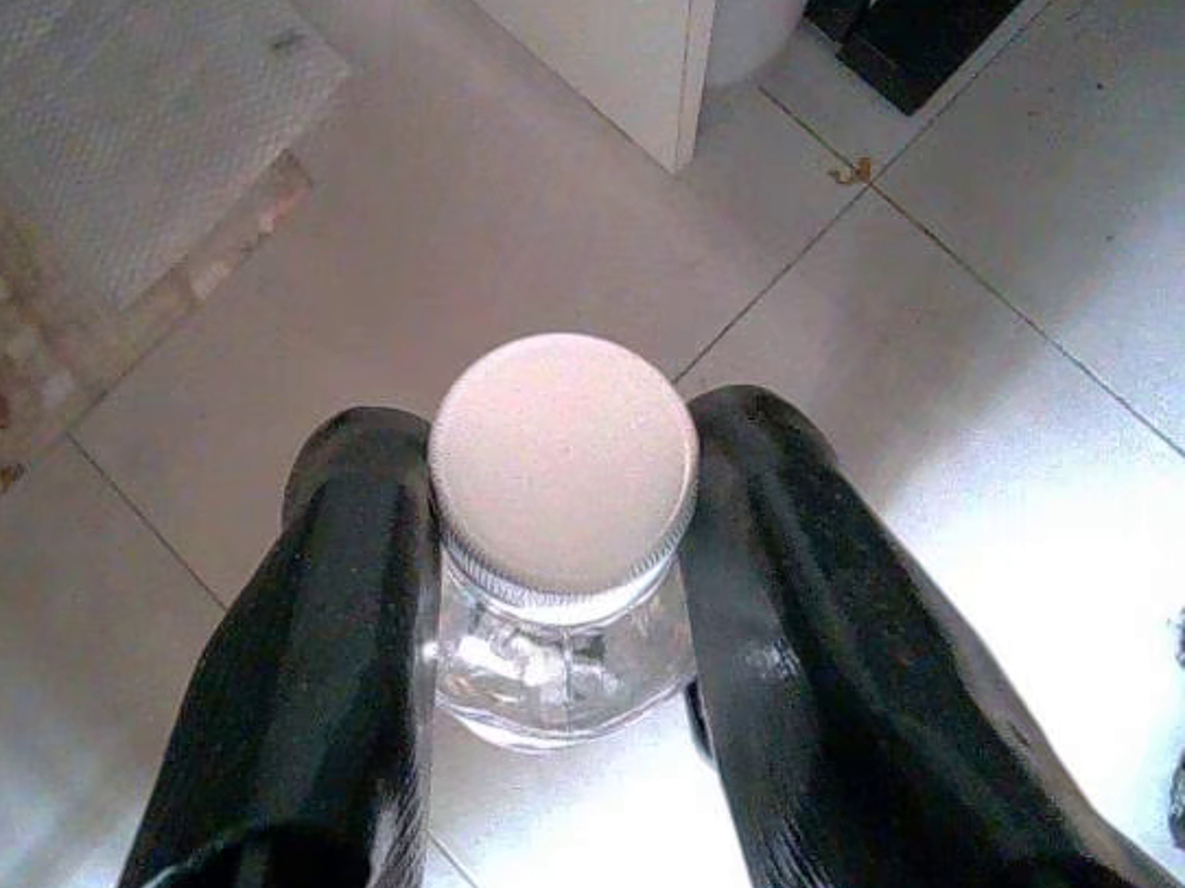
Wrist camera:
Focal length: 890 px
In reality, the white cap @ (565, 442) is 2.5cm wide.
